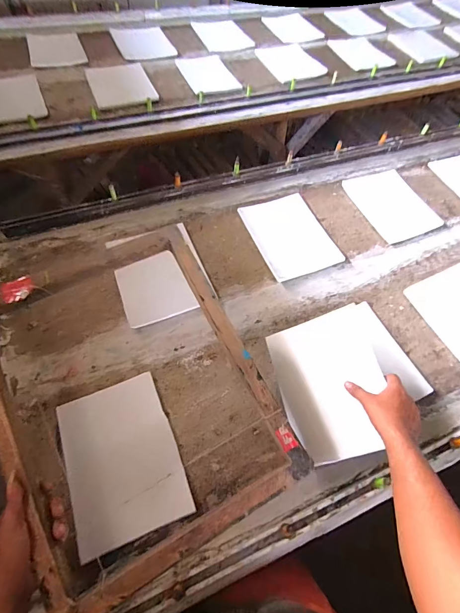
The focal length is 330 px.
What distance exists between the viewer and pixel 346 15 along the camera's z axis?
5.030ft

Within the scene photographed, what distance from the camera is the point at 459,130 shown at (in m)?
1.163

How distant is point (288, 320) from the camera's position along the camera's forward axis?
802 millimetres

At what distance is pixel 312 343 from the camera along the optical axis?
2.244 ft

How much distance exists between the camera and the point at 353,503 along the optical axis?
1.920 feet

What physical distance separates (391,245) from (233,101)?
75.5 centimetres

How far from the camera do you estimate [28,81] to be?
1.142 m

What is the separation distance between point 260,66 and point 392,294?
3.582 feet

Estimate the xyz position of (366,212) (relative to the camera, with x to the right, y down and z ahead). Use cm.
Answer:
(41.1, -28.3, 99.5)

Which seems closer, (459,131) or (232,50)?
(459,131)

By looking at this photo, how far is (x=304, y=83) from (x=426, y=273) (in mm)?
840

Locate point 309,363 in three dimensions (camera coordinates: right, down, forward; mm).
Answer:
(162, 117, 676)

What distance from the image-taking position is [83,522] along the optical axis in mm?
556

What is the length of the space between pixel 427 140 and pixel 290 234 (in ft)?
2.220

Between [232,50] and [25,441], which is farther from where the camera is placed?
[232,50]

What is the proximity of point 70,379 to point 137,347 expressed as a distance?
0.488 ft

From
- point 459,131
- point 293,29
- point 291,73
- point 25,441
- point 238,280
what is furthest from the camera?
point 293,29

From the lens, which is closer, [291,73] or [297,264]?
[297,264]

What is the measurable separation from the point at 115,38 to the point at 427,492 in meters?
1.713

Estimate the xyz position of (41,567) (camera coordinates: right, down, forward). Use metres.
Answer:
(-0.246, 0.341, 0.432)

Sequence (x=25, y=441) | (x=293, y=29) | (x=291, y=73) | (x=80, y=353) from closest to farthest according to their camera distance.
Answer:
(x=25, y=441) → (x=80, y=353) → (x=291, y=73) → (x=293, y=29)

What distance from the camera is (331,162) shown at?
1.062 m

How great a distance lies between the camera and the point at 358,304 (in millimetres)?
816
